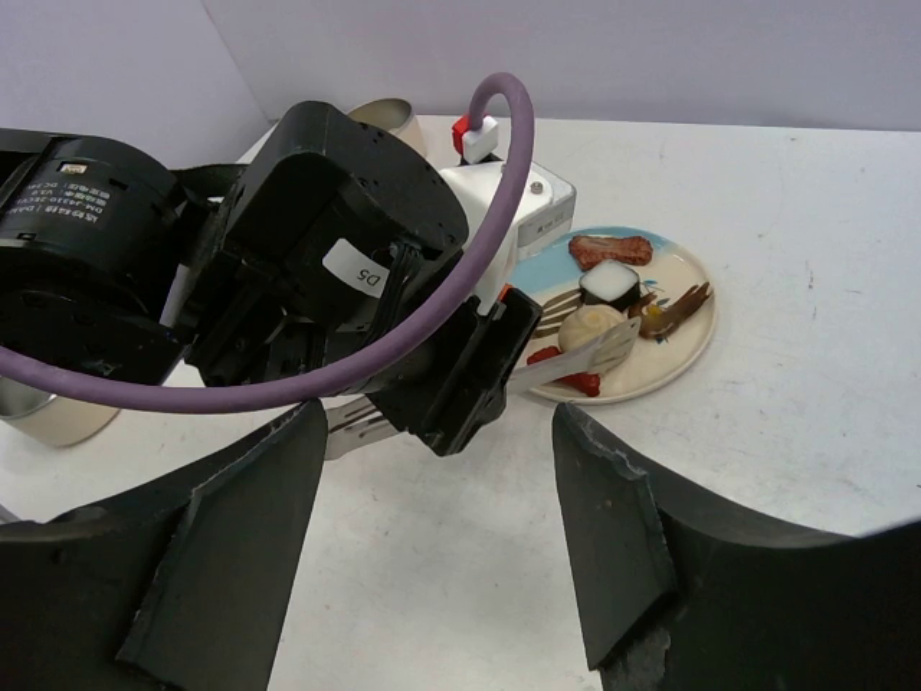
The food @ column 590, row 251's position minus the fingertip position, in camera axes x right, y down, z forward, units of metres: what is it? [0.132, -0.116, 0.396]
